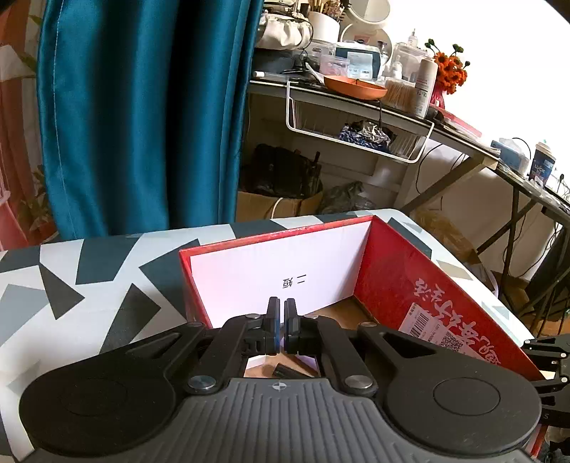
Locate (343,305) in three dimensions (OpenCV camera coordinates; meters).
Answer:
(0.084, 0.087, 0.342)

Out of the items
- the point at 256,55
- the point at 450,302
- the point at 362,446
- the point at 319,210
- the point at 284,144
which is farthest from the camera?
the point at 284,144

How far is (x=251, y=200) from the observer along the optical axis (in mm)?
862

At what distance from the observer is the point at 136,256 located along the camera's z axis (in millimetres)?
366

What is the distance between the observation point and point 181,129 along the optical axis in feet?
1.280

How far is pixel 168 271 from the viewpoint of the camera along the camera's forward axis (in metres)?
0.355

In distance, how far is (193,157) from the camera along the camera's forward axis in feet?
1.391

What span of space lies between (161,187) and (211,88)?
0.181 meters

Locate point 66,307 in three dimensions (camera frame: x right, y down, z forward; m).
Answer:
(-0.278, 0.087, 0.255)

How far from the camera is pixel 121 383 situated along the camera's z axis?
2.05 inches

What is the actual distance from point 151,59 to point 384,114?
1.645ft

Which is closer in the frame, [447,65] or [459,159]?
[447,65]

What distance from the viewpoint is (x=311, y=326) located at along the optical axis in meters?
0.103

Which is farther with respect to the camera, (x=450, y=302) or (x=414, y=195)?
(x=414, y=195)

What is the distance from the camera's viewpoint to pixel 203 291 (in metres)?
0.226

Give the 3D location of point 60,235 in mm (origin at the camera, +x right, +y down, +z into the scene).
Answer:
(-379, -9, 345)

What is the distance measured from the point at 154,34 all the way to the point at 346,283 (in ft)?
1.375

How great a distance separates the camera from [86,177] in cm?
33.0

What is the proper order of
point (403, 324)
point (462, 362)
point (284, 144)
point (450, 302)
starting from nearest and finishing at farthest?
point (462, 362) → point (450, 302) → point (403, 324) → point (284, 144)

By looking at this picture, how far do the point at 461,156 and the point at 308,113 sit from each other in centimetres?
89.3

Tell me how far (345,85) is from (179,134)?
368 millimetres

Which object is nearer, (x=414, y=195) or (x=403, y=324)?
(x=403, y=324)

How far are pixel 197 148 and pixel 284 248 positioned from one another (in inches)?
10.68
